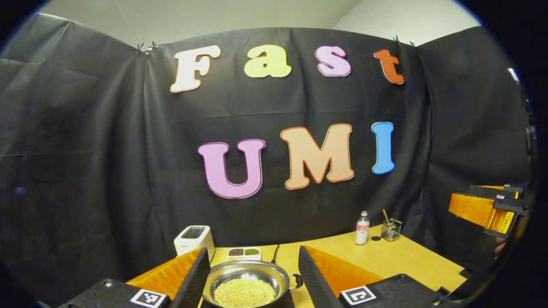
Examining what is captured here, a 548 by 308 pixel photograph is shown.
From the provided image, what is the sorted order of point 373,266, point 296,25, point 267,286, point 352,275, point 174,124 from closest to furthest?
point 352,275 → point 267,286 → point 373,266 → point 174,124 → point 296,25

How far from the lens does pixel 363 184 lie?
0.883m

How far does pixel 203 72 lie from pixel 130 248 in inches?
41.03

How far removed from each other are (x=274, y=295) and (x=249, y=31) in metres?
1.280

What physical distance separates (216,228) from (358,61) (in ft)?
4.014

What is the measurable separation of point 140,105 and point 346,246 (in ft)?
4.349

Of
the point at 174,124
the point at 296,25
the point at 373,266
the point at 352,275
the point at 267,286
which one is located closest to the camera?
the point at 352,275

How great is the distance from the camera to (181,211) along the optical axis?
83.5 cm

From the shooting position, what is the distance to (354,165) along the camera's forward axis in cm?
87.2

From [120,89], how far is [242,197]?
0.883 meters

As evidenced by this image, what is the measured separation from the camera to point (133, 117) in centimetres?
77.1

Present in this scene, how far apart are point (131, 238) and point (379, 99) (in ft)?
4.744

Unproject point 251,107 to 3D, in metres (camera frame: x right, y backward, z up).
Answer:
(-0.099, -0.838, 0.236)

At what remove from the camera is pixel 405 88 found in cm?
86.8

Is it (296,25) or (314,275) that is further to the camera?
(296,25)

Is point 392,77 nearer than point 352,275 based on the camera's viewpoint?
No

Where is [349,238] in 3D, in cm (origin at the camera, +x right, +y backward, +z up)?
(40.1, -84.3, -47.9)

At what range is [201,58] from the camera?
83.5 cm

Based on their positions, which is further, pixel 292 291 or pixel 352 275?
pixel 292 291

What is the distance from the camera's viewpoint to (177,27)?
1187 mm

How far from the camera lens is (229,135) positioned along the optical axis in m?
0.836

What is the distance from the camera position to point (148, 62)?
82.1 cm

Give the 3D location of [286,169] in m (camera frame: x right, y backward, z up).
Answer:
(0.054, -0.854, -0.077)
